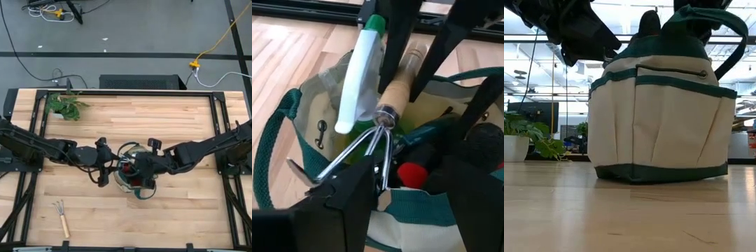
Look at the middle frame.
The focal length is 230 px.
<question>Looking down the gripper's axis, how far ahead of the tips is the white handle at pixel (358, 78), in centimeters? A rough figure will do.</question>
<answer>roughly 7 cm</answer>
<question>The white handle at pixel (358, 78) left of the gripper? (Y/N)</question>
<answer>Y</answer>
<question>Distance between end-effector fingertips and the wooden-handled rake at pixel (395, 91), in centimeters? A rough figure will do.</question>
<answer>roughly 5 cm</answer>
